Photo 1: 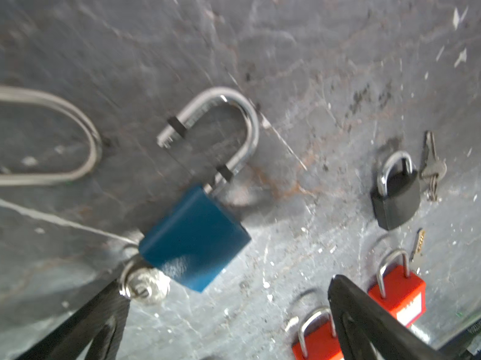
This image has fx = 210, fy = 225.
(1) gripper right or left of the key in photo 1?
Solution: left
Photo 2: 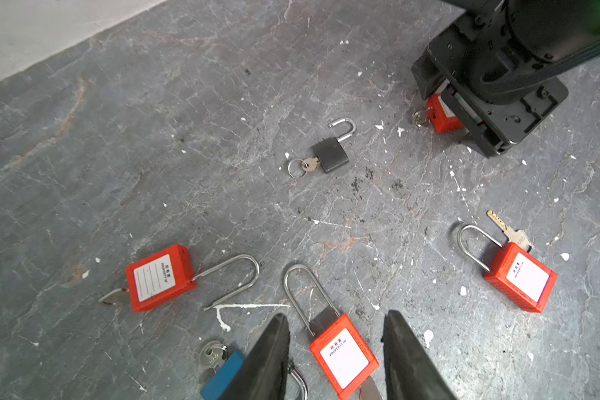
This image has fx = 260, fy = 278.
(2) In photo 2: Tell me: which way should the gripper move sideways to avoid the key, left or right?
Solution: left
